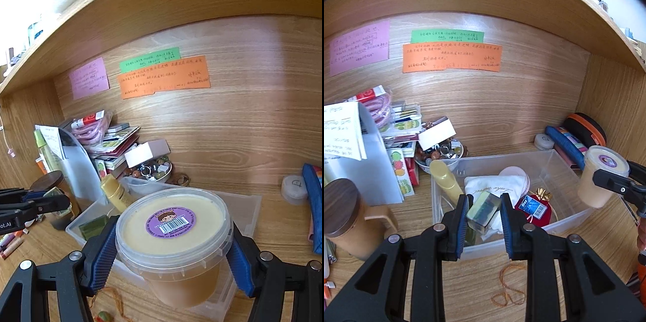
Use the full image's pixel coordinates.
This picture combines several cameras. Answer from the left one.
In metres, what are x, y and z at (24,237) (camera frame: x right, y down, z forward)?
(-0.366, 0.191, 0.348)

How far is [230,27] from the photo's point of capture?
0.781 feet

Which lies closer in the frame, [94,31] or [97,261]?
[97,261]

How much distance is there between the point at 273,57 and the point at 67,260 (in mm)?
368

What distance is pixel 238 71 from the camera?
277mm

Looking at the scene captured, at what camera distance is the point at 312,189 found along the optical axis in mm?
223

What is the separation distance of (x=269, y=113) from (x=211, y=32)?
0.184 m

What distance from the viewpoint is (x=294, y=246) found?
0.665 ft

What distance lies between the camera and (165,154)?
0.403 m

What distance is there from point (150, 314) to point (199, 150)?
0.326m

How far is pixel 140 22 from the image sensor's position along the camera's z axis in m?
0.220

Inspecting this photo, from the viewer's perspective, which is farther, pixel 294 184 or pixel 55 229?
pixel 55 229

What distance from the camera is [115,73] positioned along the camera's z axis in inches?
15.22

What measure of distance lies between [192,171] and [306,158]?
10.35 inches

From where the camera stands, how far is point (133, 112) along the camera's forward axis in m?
0.422

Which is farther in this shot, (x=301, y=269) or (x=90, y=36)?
(x=90, y=36)

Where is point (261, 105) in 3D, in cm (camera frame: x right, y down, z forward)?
(18.3, -10.6, 28.7)
